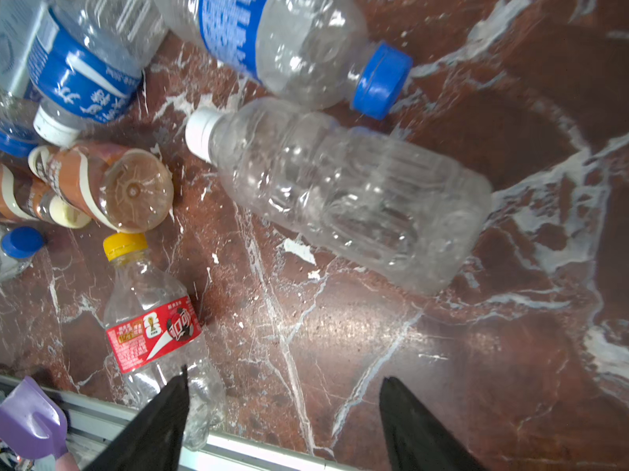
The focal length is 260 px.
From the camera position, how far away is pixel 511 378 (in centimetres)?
16.6

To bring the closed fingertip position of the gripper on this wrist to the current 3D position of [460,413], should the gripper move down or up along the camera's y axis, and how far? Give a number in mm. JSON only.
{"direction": "down", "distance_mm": 51}

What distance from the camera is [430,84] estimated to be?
16.3 centimetres

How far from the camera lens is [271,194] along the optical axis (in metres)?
0.131

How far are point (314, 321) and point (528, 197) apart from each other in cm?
14.2

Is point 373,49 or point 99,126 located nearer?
point 373,49

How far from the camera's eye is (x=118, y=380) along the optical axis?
260 millimetres

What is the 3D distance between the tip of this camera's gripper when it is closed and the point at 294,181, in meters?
0.082

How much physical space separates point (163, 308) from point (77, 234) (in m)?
0.175

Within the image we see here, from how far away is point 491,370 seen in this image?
16.9 cm

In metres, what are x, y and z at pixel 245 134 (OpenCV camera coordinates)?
(-0.036, -0.048, 0.133)

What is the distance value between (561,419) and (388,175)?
6.38 inches

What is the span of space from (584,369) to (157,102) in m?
0.330

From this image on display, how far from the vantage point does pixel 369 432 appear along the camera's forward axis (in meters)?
0.191

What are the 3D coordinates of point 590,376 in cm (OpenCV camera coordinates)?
(14.1, 6.9, 15.7)

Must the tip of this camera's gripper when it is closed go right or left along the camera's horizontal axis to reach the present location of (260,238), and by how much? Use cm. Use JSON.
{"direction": "left", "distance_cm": 3.0}

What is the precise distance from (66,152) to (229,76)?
0.134 m

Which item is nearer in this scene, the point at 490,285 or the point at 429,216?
the point at 429,216

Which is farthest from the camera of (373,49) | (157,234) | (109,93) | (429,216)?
(157,234)

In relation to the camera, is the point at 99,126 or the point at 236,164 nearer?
the point at 236,164

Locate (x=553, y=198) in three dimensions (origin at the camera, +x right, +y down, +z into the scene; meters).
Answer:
(0.121, -0.018, 0.154)

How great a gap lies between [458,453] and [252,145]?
12.8cm

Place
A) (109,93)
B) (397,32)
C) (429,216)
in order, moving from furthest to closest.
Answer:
1. (109,93)
2. (397,32)
3. (429,216)

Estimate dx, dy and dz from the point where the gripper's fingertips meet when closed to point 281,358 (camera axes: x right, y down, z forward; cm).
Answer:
(-1.3, 3.9, 11.1)

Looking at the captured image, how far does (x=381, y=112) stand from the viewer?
0.145 m

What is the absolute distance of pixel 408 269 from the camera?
0.120m

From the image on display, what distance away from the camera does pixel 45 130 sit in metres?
0.192
